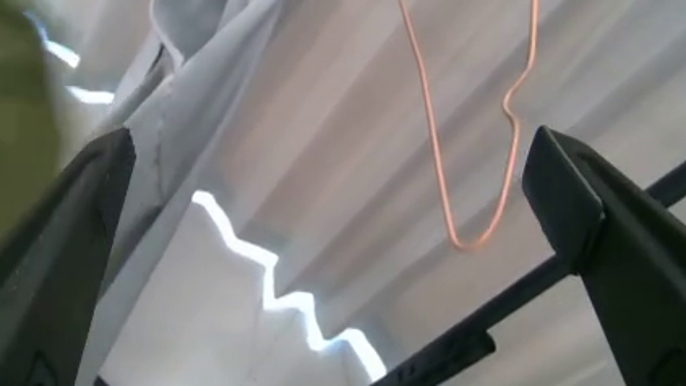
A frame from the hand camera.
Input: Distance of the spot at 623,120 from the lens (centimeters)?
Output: 100.3
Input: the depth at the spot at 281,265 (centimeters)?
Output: 141.4
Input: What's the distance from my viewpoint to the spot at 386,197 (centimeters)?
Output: 123.0
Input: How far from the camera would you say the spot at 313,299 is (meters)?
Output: 1.411
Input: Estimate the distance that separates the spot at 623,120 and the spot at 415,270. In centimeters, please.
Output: 53.6
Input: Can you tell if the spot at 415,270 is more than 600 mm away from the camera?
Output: Yes
